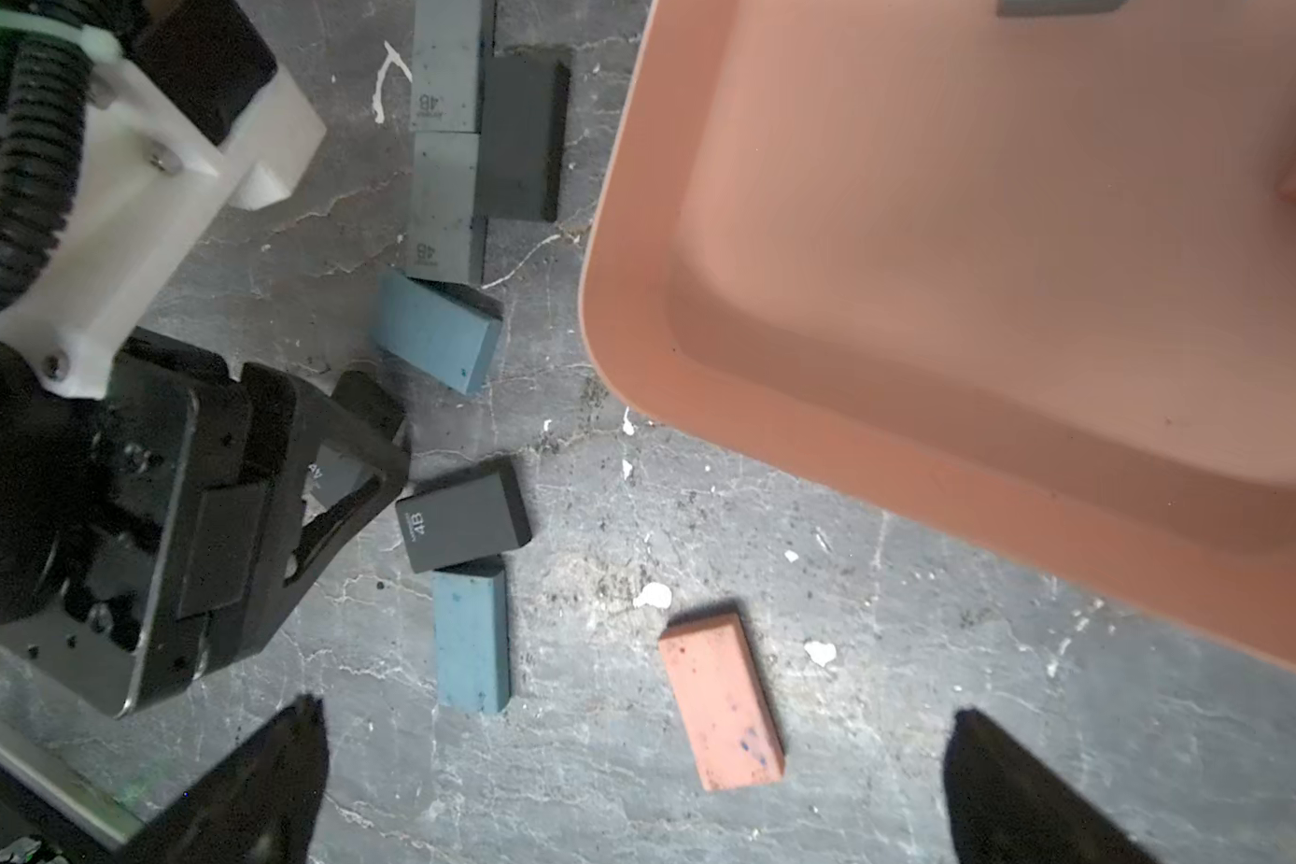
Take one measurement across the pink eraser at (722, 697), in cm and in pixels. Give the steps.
Actual size ≈ 2.8 cm
Edges: (679, 711), (767, 684)
Size in pixels = √((767 − 679)² + (711 − 684)²) = 92 px
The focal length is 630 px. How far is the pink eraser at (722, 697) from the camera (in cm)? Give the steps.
Depth = focal length × actual size / size in pixels = 630 × 2.8 / 92 = 19.2 cm
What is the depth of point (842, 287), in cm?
17.4
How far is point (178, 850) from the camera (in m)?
0.067
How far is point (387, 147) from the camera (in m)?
0.222
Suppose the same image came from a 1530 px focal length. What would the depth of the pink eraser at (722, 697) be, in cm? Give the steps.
Depth = focal length × actual size / size in pixels = 1530 × 2.8 / 92 = 46.6 cm
